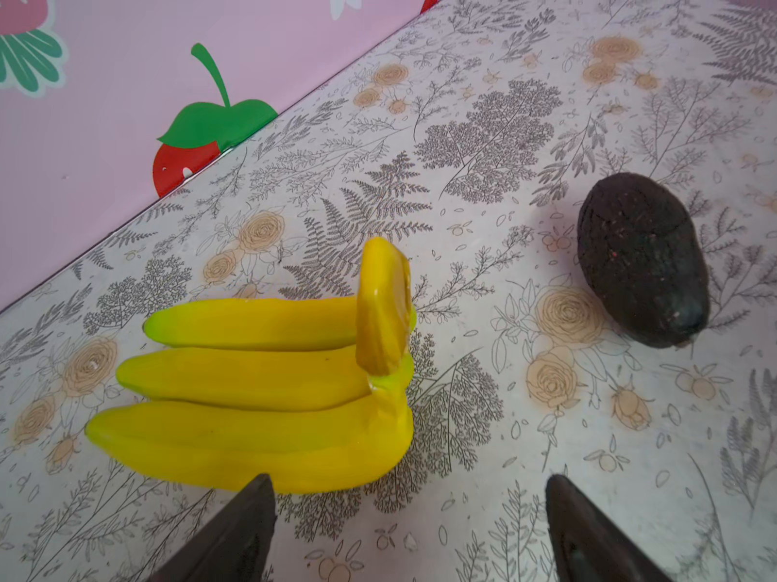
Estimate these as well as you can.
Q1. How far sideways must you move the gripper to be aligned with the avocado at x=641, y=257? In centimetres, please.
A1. 10.6 right

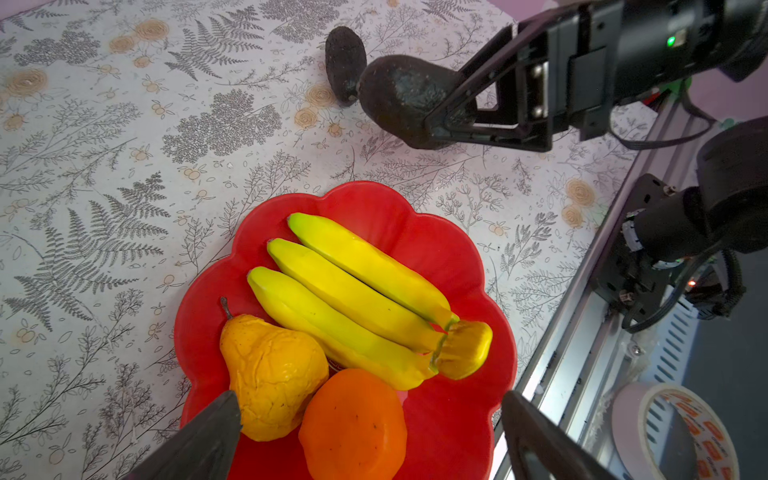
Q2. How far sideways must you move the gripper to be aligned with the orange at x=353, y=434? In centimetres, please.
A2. 1.4 left

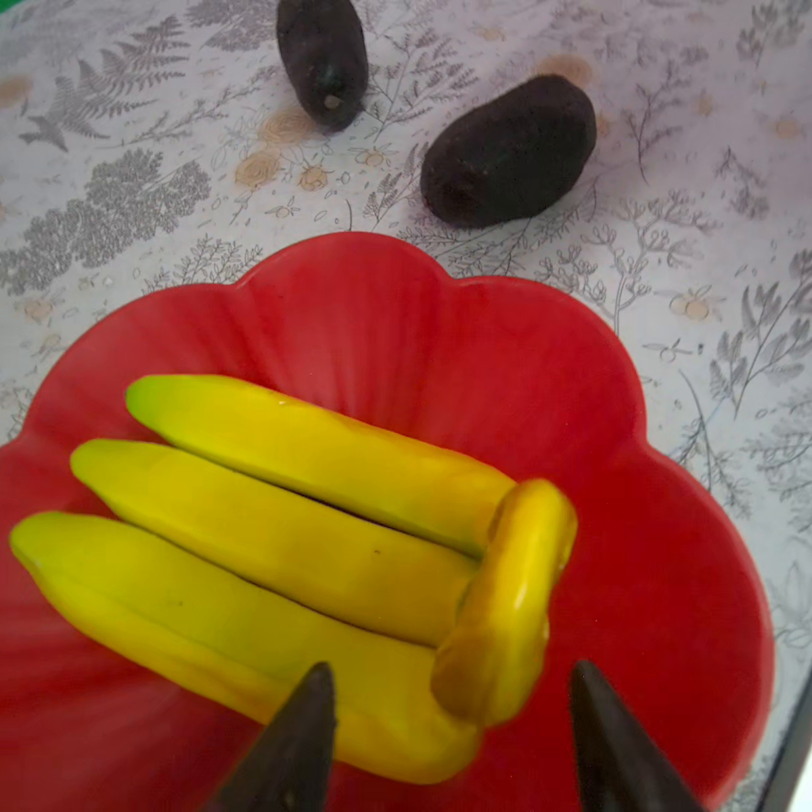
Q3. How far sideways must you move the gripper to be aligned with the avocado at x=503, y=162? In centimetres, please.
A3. 1.9 right

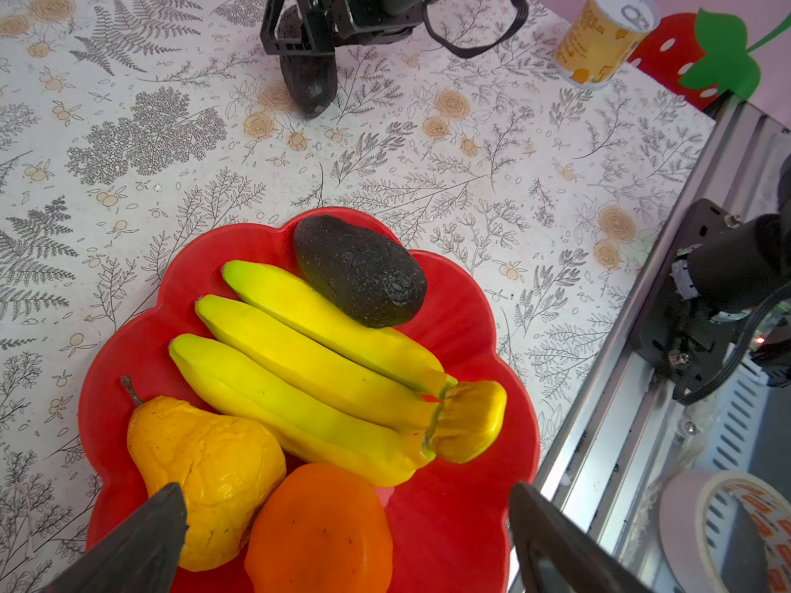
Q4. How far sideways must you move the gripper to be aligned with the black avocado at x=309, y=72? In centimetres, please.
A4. 3.8 left

